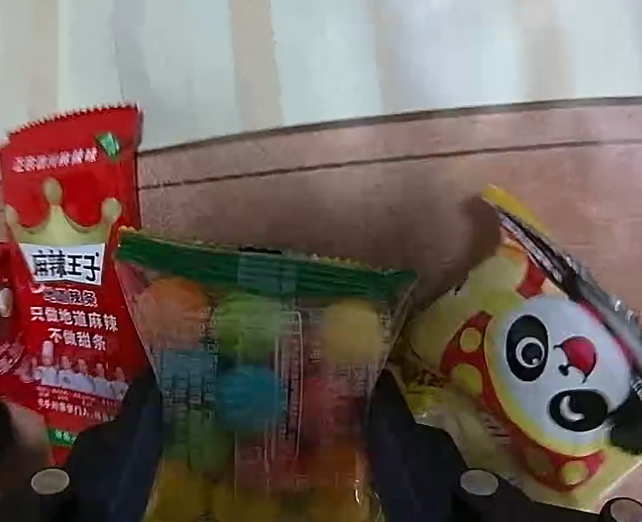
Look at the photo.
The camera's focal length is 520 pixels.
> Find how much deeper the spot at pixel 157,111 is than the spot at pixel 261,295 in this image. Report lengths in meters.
0.037 m
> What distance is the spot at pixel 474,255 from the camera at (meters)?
0.132 m
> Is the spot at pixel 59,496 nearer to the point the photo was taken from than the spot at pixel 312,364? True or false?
True
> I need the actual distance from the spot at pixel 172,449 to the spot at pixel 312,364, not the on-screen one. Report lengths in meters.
0.037 m
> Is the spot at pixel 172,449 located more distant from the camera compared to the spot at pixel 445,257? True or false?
False
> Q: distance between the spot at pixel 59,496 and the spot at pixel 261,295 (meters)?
0.053 m
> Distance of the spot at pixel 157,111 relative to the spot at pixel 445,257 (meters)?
0.088 m
